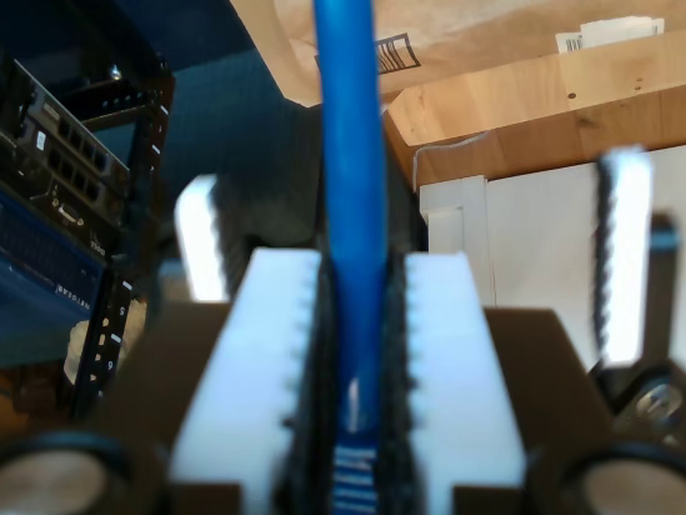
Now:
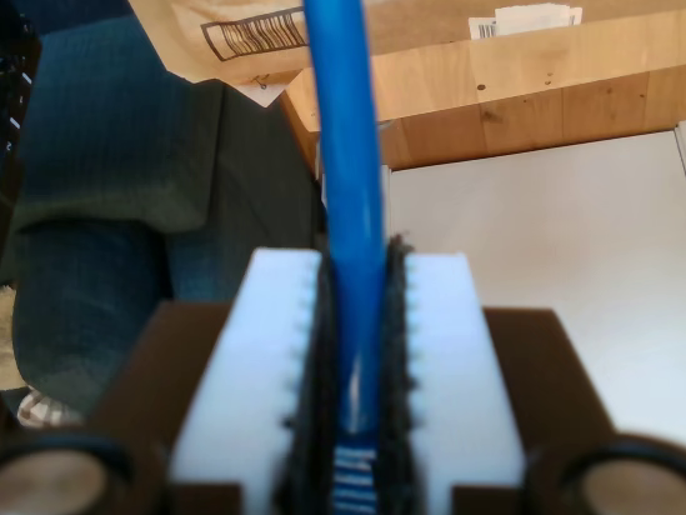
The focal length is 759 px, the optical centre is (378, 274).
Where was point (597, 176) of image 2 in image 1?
out of view
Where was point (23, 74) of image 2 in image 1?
[161, 106]
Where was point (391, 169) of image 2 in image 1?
[487, 179]
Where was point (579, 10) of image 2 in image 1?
[661, 21]
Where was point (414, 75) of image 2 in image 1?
[506, 88]
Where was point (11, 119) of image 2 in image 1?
[153, 146]
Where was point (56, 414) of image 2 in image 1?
hidden
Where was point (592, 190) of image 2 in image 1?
out of view
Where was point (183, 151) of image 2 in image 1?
[290, 169]
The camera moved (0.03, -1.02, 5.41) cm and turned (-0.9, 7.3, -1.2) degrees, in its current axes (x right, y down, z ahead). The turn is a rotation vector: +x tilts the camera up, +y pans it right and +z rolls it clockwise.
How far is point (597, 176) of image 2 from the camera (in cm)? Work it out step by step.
Match in image 1: out of view, so can't triangulate
Depth ~ 219.7 cm
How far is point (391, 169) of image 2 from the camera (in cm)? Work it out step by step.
Match in image 1: (487, 179)
Lens distortion: small
Without the rotation = (487, 179) rotated by (0.9, -7.3, 1.2) degrees = (392, 169)
Parallax in x = 392 - 391 = 1 px, too small to triangulate
Depth ~ 237.8 cm
